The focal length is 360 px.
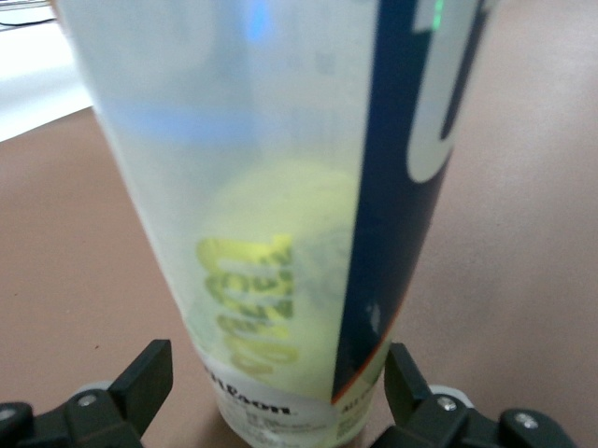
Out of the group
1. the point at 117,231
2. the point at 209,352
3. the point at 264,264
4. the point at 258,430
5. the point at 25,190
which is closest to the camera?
the point at 264,264

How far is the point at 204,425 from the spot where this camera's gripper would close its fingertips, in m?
0.058

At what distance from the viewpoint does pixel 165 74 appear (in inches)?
2.45

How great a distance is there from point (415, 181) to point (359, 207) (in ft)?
0.050

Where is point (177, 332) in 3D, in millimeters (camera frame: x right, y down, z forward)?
(-77, 64, 221)

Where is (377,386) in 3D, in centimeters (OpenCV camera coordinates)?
(4.2, 8.7, 19.7)

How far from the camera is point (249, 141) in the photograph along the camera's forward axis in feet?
0.220

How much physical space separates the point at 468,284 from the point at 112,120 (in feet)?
0.785

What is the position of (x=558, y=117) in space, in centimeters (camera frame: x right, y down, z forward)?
(30.1, -13.0, 42.1)

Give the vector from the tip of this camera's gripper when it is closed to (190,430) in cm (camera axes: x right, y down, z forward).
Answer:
(-4.6, 4.0, 1.7)

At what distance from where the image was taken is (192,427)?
0.598 ft

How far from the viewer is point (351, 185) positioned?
2.90 inches

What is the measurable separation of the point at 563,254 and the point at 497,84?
1.038ft

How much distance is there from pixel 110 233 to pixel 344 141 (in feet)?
0.877

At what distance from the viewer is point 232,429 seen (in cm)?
18.1

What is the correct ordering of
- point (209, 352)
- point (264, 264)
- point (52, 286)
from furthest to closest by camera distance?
point (52, 286) → point (209, 352) → point (264, 264)

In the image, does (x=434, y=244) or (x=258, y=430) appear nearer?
(x=258, y=430)

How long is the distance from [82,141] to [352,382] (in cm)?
38.7

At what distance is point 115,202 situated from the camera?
1.018ft

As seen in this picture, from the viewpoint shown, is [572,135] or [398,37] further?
[572,135]

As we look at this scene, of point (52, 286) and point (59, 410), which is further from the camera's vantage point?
point (52, 286)

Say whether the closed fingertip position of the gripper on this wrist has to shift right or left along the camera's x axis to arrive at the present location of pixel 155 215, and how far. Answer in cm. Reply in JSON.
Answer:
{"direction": "left", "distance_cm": 2.5}

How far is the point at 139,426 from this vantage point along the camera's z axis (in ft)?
0.405

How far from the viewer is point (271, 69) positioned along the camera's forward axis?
0.197 feet

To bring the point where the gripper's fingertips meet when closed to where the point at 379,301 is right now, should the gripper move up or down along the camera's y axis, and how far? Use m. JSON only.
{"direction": "up", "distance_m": 0.042}

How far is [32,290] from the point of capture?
0.244 meters
